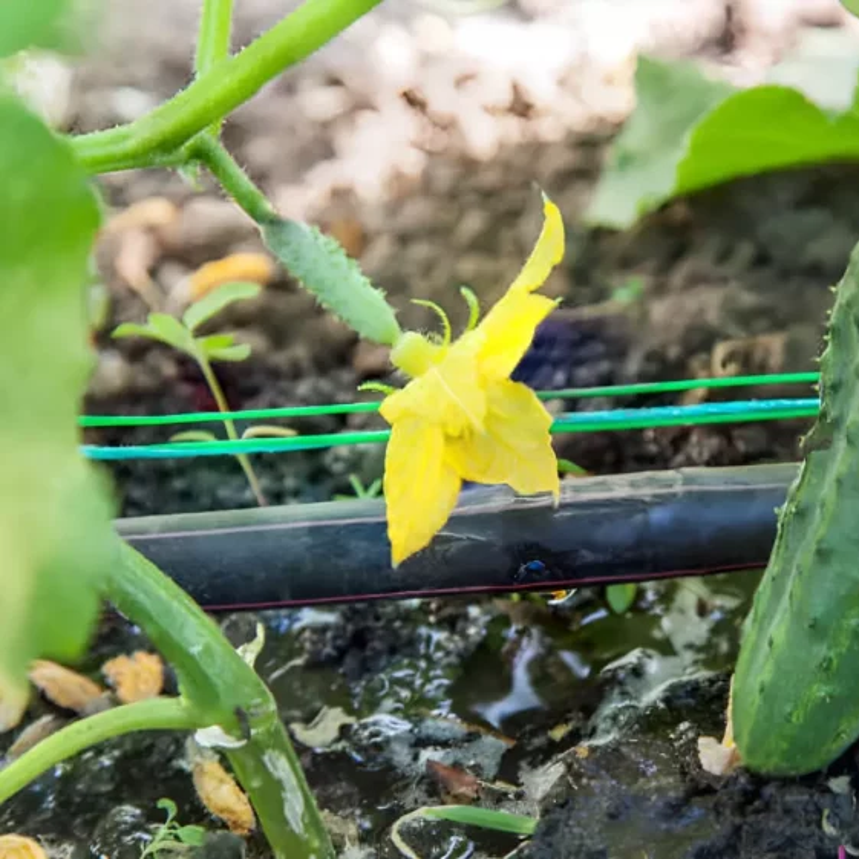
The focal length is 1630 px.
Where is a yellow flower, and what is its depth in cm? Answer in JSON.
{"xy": [469, 409], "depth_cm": 23.7}
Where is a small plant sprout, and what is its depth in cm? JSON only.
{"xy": [207, 359], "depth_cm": 36.6}
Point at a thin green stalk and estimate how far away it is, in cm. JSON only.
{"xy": [231, 429], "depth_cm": 35.9}
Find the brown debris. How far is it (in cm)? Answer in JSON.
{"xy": [222, 796], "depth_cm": 30.0}
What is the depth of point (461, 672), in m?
0.333
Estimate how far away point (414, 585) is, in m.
0.314
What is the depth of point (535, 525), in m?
0.311
